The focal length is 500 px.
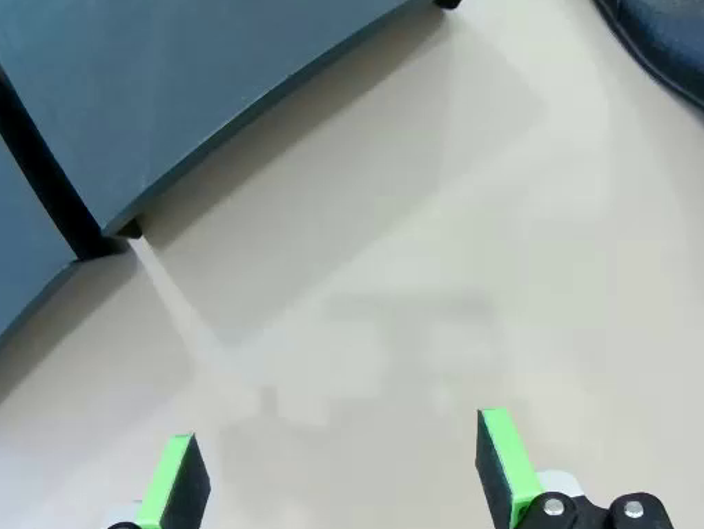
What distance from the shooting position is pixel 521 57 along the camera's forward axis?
0.259 meters

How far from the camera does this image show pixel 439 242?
0.249 metres

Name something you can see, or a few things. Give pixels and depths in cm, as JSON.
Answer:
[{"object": "low black stand", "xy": [204, 65], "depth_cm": 20.4}]

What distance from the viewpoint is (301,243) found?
257mm

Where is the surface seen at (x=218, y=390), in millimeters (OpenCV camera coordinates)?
(-69, 65, 250)

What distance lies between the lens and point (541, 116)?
0.253 meters

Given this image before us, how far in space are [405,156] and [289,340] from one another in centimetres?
11.2

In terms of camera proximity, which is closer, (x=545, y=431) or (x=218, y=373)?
(x=545, y=431)

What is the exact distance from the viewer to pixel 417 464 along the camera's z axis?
0.766 ft

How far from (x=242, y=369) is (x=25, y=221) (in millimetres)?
132

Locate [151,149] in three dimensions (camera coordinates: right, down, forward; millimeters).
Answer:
(-87, -51, 203)

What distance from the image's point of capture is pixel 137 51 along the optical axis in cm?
20.2

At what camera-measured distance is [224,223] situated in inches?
10.37

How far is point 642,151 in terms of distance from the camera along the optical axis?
244 millimetres

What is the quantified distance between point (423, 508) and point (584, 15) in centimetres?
29.6

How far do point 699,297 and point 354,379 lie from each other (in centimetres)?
19.4

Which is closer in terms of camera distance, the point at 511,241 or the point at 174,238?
the point at 511,241
